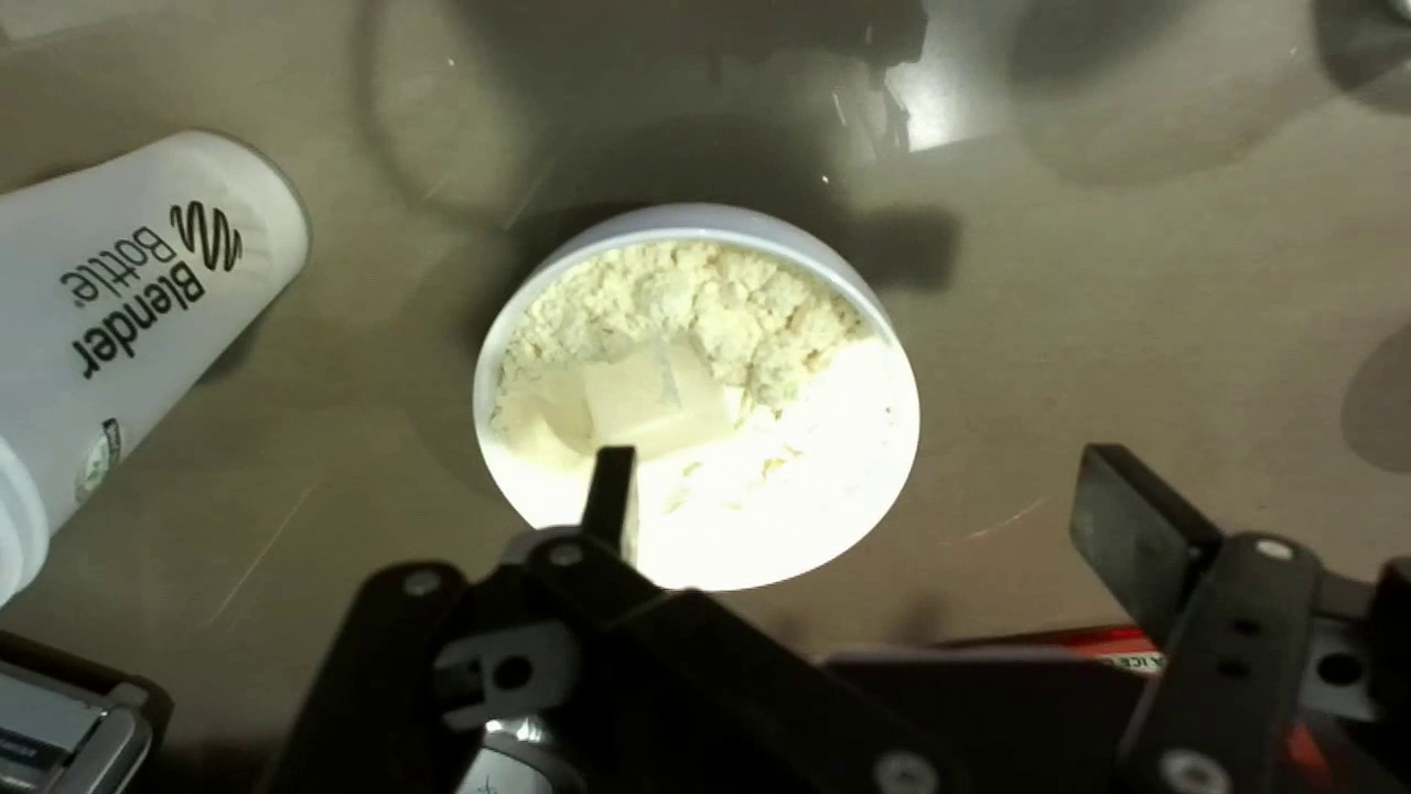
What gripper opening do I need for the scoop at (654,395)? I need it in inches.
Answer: 1.9 inches.
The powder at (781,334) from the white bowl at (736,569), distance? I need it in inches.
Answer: 4.3 inches.
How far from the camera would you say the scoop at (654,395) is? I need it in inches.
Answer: 11.4 inches.
